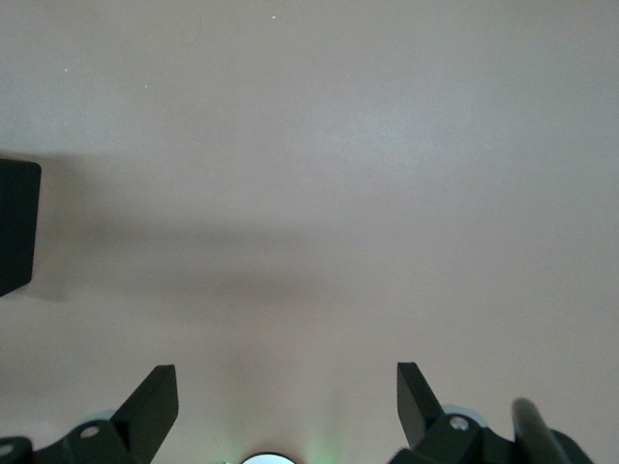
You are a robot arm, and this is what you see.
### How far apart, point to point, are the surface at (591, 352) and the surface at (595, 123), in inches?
16 inches

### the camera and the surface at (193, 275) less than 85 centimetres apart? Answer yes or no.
yes

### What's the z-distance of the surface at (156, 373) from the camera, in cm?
15 centimetres

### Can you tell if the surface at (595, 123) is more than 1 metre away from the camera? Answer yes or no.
no

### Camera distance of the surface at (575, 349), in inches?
26 inches

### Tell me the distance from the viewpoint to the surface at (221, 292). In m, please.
0.67 metres

